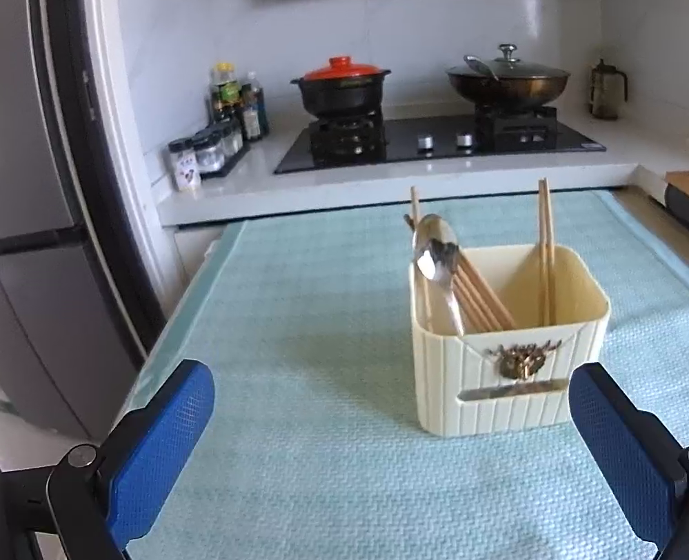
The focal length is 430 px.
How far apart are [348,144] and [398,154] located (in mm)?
144

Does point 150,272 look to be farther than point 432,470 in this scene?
Yes

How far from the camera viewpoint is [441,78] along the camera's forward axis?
1209 millimetres

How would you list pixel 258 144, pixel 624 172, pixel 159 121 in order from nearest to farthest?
pixel 624 172 → pixel 159 121 → pixel 258 144

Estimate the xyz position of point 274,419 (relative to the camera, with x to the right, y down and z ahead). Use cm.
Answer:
(-7.3, 14.3, 41.7)

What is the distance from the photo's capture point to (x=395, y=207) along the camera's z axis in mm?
804

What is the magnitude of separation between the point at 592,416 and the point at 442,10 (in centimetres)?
133.7

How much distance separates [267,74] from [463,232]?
899 mm

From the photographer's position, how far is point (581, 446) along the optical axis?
0.321 meters

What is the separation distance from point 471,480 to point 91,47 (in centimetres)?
88.2

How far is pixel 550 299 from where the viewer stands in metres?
0.377

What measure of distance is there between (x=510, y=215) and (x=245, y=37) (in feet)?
3.277

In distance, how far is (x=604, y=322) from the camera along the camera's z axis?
285 mm

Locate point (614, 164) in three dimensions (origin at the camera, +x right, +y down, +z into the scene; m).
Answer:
(0.560, -0.234, 0.736)

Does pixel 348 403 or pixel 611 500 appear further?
pixel 348 403

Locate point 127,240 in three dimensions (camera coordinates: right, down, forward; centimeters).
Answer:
(-46.4, -7.5, 82.1)

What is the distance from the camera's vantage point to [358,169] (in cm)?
86.6

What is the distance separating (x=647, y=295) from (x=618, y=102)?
0.916 m

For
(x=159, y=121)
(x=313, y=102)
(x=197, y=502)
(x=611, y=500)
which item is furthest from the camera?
(x=313, y=102)

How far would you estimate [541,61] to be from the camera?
3.739 feet

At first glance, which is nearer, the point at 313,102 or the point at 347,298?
the point at 347,298

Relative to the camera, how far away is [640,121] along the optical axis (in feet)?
3.169

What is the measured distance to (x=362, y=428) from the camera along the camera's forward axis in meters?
0.395
